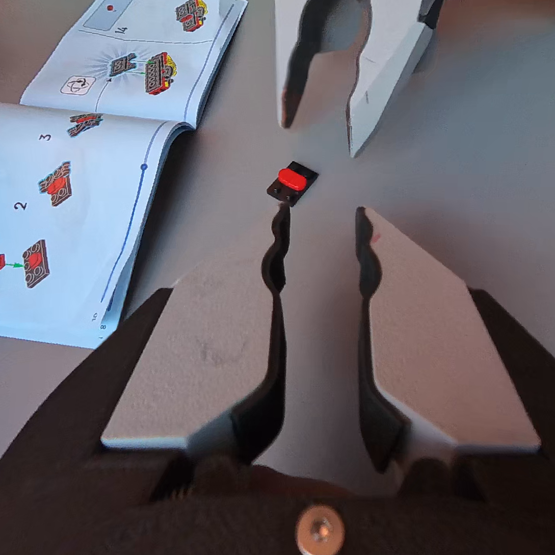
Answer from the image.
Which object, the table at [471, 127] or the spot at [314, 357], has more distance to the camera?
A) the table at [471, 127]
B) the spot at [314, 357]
A) the table at [471, 127]

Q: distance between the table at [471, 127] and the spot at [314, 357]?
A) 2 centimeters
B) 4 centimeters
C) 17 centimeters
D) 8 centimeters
C) 17 centimeters

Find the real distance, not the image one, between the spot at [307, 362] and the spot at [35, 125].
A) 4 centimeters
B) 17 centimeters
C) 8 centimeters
B) 17 centimeters

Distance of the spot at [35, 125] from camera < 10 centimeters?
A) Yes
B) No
B) No

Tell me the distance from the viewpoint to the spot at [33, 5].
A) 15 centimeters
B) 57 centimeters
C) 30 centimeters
C) 30 centimeters

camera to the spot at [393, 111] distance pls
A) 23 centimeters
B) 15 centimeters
A) 23 centimeters

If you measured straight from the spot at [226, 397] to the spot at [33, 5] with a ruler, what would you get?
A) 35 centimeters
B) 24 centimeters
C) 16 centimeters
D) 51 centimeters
A) 35 centimeters

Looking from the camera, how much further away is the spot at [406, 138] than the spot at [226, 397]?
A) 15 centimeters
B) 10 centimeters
A) 15 centimeters

